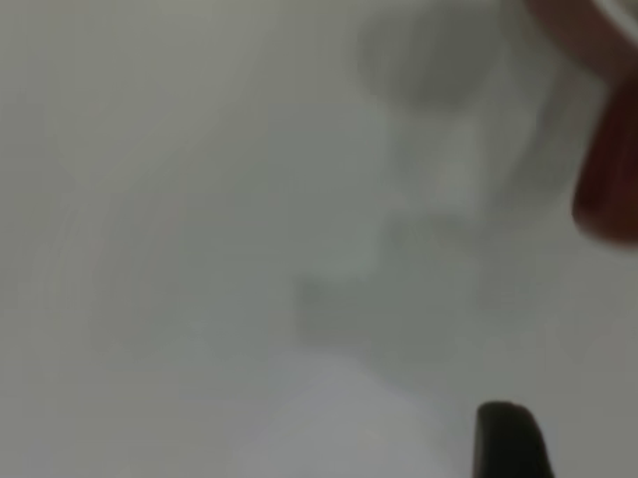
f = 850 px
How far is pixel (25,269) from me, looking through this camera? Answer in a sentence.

It's 30.4 cm away.

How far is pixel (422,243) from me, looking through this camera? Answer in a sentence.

It's 27.2 cm away.

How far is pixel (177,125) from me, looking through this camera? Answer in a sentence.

It's 28.2 cm away.

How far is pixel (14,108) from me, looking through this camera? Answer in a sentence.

It's 29.2 cm away.

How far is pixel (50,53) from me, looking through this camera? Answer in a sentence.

It's 28.6 cm away.

